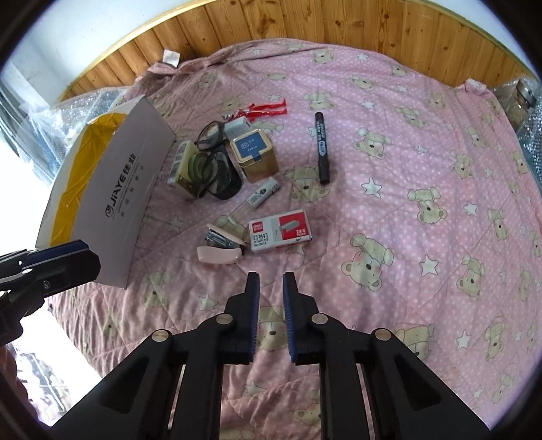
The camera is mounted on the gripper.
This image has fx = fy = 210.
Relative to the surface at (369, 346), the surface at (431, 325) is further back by 4.2 inches.
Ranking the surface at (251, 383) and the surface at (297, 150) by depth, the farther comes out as the surface at (297, 150).
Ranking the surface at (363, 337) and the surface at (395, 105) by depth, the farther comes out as the surface at (395, 105).
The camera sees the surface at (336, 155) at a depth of 10.9 inches.
